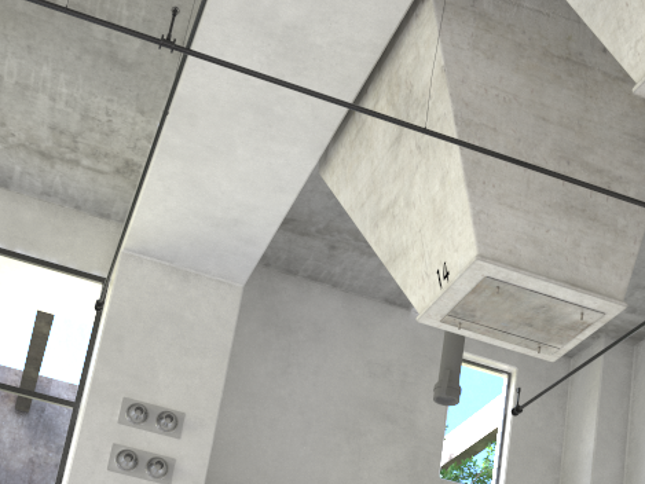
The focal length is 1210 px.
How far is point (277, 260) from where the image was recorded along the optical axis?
48.6 ft

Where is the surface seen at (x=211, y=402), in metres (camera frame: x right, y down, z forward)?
(-1.21, 1.72, 13.10)

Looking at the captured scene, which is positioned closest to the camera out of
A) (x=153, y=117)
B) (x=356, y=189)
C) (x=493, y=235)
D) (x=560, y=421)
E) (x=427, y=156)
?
(x=493, y=235)

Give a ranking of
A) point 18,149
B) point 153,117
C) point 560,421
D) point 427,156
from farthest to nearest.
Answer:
point 560,421
point 18,149
point 153,117
point 427,156

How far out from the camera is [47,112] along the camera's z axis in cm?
1292

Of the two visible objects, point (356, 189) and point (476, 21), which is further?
point (356, 189)

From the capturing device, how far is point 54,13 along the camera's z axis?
38.0 feet

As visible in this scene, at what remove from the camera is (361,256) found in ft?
47.3

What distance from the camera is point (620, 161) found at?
30.9ft

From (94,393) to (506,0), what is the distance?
19.4 feet

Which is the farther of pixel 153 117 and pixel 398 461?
pixel 398 461

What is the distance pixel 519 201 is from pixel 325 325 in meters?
6.23

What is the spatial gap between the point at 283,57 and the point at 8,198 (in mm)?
5257

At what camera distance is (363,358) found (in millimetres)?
14839

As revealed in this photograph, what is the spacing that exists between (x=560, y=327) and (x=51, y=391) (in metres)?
26.4

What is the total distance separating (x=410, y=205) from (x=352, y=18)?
1.48m

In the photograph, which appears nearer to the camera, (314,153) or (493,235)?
(493,235)

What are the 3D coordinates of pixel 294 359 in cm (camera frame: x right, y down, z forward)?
(-33, 140, 1454)

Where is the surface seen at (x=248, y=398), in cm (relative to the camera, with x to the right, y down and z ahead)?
(-87, 181, 1412)

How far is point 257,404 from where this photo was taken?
1413 cm

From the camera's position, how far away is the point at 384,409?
48.0ft

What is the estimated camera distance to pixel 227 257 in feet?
43.8

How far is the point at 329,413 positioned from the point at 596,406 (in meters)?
3.29
